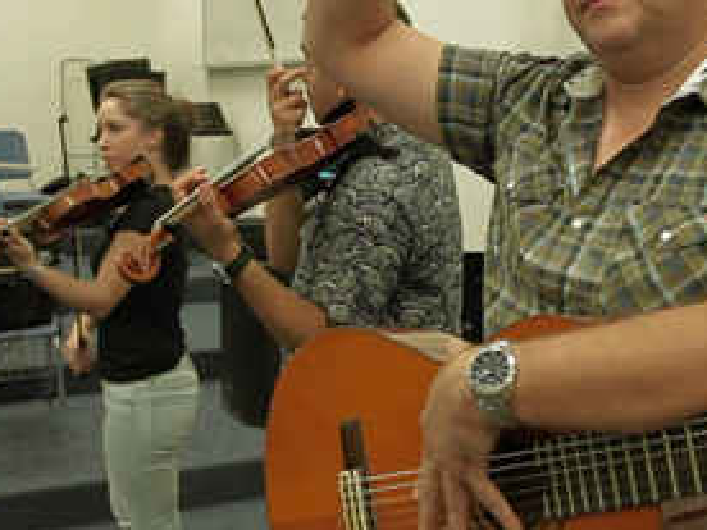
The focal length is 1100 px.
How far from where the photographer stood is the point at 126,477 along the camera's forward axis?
2.80 meters

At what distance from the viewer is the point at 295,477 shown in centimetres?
155

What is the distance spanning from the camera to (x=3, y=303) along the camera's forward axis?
15.7ft

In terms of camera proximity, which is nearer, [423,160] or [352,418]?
[352,418]

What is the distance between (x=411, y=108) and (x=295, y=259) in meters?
1.29

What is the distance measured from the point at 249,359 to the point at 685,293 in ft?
12.2

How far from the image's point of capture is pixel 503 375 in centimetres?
105

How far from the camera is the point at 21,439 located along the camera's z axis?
15.5 ft

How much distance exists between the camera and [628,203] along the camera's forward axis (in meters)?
1.21

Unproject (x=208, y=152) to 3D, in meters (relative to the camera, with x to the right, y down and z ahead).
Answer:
(-1.03, -0.81, 7.82)

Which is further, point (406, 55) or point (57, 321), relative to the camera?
point (57, 321)

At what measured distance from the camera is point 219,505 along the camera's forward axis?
444 cm

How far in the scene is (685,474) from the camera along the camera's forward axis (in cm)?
101

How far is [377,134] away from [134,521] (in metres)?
1.22

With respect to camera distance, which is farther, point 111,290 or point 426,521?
point 111,290

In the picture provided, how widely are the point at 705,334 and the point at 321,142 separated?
1537 mm

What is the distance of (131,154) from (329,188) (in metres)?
0.74

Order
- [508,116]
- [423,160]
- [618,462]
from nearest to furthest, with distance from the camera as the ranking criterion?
[618,462] → [508,116] → [423,160]

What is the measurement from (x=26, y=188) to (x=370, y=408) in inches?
335

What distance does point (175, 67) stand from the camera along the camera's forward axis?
8.62 metres

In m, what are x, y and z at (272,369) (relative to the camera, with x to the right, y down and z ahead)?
(-0.34, 0.45, 4.70)

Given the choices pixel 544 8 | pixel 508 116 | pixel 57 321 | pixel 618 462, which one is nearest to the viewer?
pixel 618 462

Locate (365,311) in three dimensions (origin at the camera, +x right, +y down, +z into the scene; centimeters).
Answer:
(2, 9, 225)
